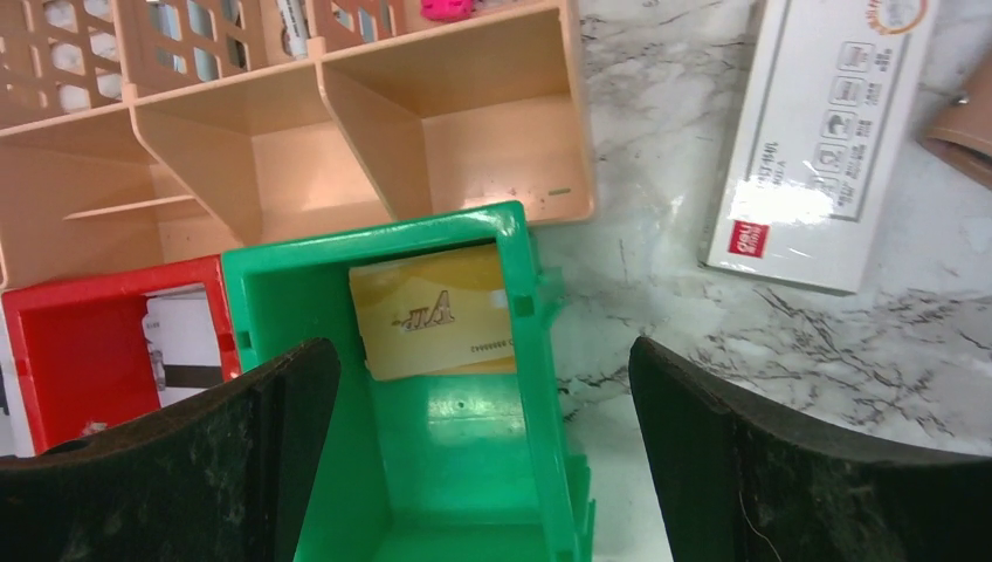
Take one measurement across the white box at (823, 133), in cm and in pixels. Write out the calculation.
Physical size ≈ 5.4 cm
Edges: (741, 113), (897, 151)
Size in the image = √((897 - 741)² + (151 - 113)²) = 161 px
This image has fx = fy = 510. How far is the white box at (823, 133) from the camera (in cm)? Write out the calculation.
Depth = focal length × physical size / size in the image = 510 × 5.4 / 161 = 17.1 cm
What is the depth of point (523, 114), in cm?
23.6
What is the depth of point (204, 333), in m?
0.264
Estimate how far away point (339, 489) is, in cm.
23.5
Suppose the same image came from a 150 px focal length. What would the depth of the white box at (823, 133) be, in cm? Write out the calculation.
Depth = focal length × physical size / size in the image = 150 × 5.4 / 161 = 5.0 cm
